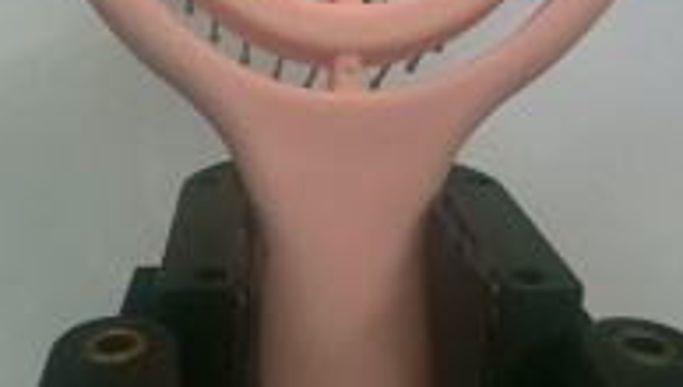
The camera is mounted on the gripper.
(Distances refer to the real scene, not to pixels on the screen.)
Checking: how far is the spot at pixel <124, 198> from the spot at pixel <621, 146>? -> approx. 5.7 in
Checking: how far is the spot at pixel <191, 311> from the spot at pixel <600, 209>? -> approx. 6.7 in
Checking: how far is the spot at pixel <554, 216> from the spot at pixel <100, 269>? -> approx. 4.9 in
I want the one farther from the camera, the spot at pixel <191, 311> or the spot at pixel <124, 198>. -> the spot at pixel <124, 198>
